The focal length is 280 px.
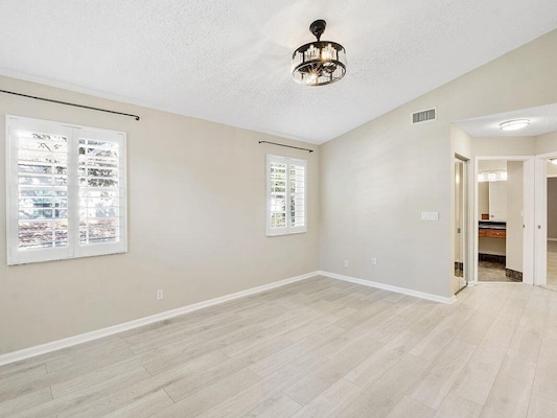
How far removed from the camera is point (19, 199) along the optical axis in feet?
8.43

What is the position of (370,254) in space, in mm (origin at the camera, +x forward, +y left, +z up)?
(5048, -1607, -792)

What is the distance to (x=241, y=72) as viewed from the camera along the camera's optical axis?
306 centimetres

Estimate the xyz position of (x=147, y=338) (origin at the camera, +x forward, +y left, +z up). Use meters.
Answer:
(3.07, 1.41, -1.39)

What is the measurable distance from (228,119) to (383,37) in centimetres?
221

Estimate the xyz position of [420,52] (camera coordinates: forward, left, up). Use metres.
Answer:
(3.21, -1.59, 1.76)

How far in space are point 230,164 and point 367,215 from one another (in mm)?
2554

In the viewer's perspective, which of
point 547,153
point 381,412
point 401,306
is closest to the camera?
point 381,412

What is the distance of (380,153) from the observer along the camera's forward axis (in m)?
4.86

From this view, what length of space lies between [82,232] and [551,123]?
6248mm

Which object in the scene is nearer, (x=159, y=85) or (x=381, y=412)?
(x=381, y=412)

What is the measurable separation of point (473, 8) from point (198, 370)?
4143 mm

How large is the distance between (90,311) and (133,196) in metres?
1.31

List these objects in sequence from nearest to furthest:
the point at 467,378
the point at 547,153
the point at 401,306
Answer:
the point at 467,378 → the point at 401,306 → the point at 547,153

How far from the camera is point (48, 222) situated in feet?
8.91

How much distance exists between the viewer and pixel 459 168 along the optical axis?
5045 millimetres

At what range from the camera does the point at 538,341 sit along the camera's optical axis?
3073 mm

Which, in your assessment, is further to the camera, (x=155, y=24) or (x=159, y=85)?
(x=159, y=85)

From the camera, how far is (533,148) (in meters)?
4.96

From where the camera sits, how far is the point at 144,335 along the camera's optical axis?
311 cm

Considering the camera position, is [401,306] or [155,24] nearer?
[155,24]

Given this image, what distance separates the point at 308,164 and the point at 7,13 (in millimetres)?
4448

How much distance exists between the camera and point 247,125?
4397 mm
